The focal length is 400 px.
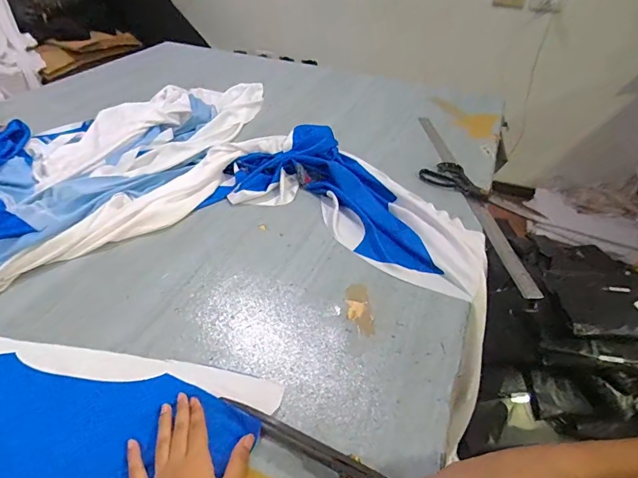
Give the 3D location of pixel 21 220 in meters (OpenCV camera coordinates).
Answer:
(-0.437, -0.027, 0.595)

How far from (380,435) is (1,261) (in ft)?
1.813

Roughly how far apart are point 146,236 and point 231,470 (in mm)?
409

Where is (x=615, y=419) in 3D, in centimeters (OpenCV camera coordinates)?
(63.8, 39.0, 87.2)

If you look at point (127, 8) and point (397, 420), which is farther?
point (127, 8)

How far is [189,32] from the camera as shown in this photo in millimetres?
2304

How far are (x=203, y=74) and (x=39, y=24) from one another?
0.923 meters

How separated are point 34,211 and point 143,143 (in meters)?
0.269

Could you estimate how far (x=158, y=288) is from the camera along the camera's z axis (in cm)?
57.3

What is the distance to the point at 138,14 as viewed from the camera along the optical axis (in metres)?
2.165

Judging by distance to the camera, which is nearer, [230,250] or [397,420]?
[397,420]

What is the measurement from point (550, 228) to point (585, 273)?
817 millimetres

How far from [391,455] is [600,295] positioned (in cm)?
75.2

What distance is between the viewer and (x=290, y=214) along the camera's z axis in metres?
0.723

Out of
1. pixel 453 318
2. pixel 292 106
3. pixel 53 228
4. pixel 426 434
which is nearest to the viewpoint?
pixel 426 434

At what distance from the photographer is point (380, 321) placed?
1.763 feet

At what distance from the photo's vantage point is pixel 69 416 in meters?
0.436

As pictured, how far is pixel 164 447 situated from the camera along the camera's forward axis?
390 mm

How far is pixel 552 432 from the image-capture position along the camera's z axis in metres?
0.902

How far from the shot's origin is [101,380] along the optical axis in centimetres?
46.5

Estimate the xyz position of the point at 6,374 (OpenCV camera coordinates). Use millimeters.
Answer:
(-362, 156, 468)

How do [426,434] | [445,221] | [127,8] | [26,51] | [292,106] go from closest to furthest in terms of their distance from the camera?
[426,434] → [445,221] → [292,106] → [26,51] → [127,8]

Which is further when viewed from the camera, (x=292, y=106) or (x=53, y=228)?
(x=292, y=106)
